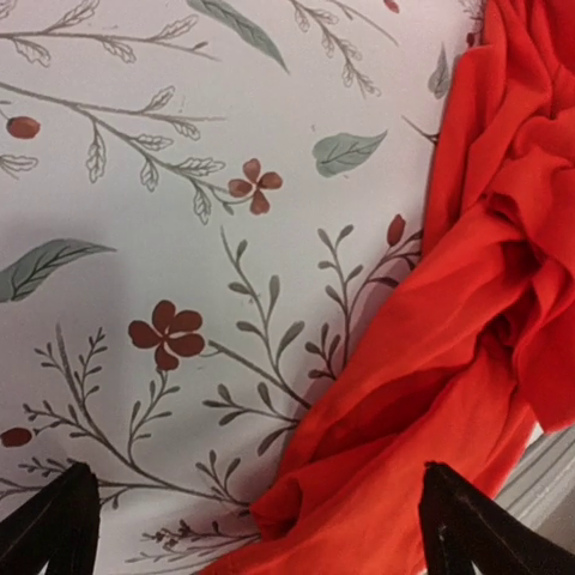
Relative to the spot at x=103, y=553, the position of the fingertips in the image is higher.
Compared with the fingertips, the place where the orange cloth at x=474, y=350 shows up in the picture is higher.
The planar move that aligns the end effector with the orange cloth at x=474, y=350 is 8.4 centimeters right and 0.2 centimeters up.
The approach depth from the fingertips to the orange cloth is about 5.5 centimeters.
